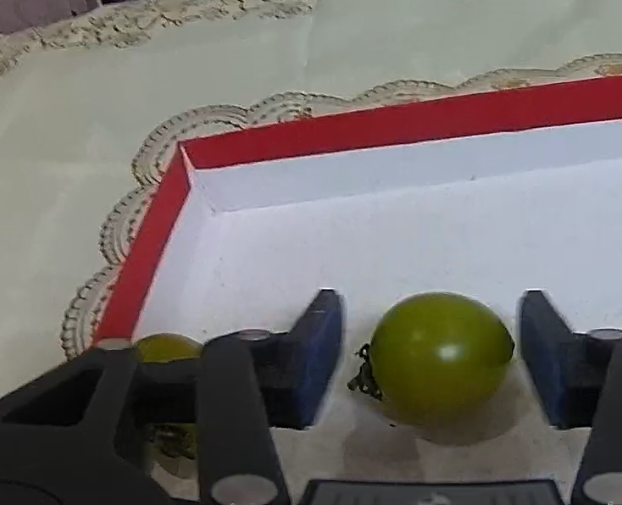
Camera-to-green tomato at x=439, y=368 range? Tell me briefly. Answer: Its depth is about 5.3 inches.
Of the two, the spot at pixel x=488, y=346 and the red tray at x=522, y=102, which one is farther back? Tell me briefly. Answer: The more distant is the red tray at x=522, y=102.
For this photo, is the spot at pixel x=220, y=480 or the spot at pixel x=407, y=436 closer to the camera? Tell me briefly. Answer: The spot at pixel x=220, y=480 is nearer.
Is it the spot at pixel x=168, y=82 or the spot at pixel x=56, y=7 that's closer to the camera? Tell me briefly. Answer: The spot at pixel x=168, y=82 is nearer the lens.
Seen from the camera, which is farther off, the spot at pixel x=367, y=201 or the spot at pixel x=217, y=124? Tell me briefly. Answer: The spot at pixel x=217, y=124 is further away.
